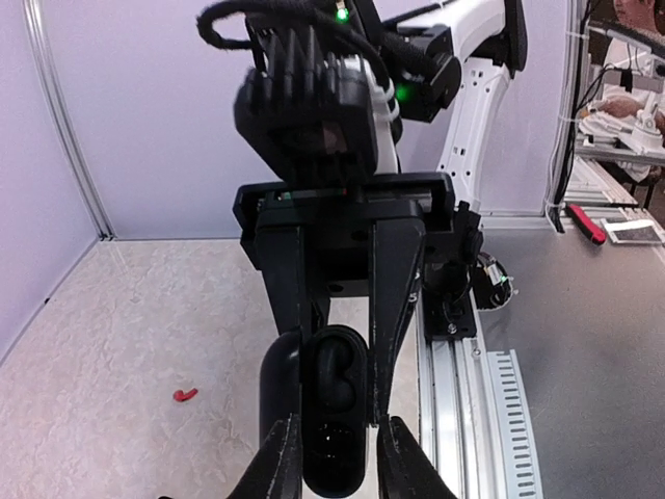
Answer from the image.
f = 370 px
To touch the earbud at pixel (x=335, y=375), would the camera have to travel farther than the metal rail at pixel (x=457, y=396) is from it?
no
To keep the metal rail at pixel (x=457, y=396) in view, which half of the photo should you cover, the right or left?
left
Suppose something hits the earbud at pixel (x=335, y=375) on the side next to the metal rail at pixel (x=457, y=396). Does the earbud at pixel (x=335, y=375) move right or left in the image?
left
